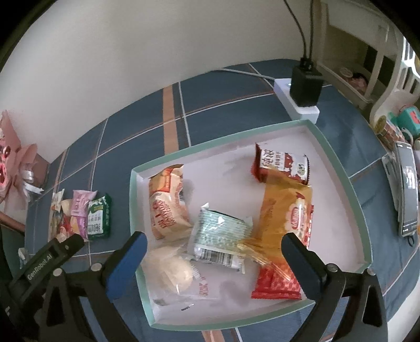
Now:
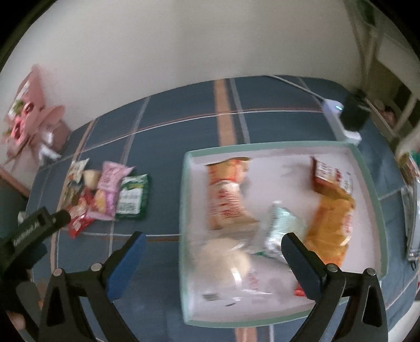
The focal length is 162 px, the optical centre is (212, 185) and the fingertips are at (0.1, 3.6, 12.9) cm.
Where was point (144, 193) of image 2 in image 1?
[104, 213]
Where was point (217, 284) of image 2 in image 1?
[163, 290]
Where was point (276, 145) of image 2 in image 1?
[215, 142]
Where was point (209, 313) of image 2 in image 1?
[172, 317]
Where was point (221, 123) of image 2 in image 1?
[166, 132]
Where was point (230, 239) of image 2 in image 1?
[169, 247]
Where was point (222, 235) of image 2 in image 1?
[163, 244]
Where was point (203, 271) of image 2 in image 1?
[151, 279]
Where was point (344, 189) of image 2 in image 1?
[298, 174]
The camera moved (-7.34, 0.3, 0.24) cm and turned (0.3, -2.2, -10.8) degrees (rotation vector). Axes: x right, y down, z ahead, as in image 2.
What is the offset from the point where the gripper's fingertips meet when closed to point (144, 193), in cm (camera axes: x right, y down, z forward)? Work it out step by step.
Same point in image 1: (104, 213)
Lens distortion: too large to triangulate
Depth by eye ≈ 23.3 cm
Right of the camera ≈ -10.5 cm
Down from the camera ≈ 1.3 cm
Offset = (right, down, depth) − fingertips = (-10.5, 1.3, 23.3) − (0.1, 3.6, 12.9) = (-10.6, -2.3, 10.4) cm
Is that point where the fingertips would close? no
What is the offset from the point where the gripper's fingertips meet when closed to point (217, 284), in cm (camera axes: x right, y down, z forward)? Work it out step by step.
Same point in image 1: (163, 290)
Lens distortion: too large to triangulate
Depth by eye ≈ 13.9 cm
Right of the camera ≈ 0.5 cm
Down from the camera ≈ 9.8 cm
Offset = (right, down, depth) − fingertips = (0.5, 9.8, 13.9) − (0.1, 3.6, 12.9) = (0.4, 6.2, 1.0) cm
Is that point where the fingertips would close? no
